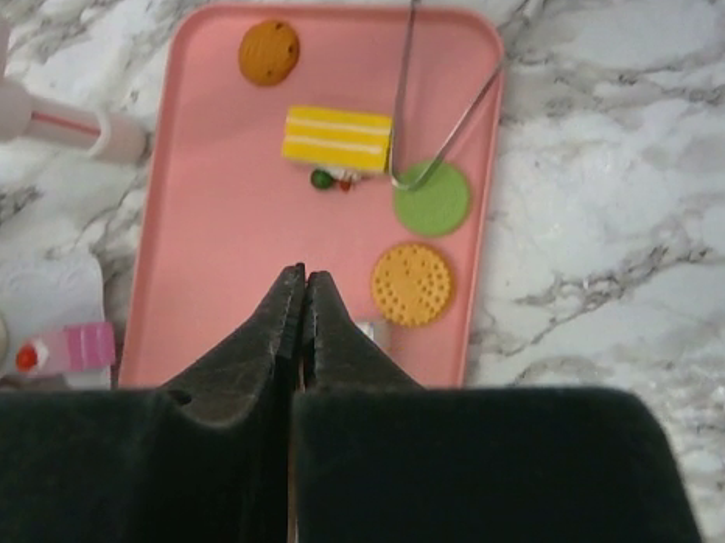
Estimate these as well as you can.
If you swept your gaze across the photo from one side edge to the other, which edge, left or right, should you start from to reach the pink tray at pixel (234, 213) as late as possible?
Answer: Right.
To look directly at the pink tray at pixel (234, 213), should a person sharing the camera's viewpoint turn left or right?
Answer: Left.
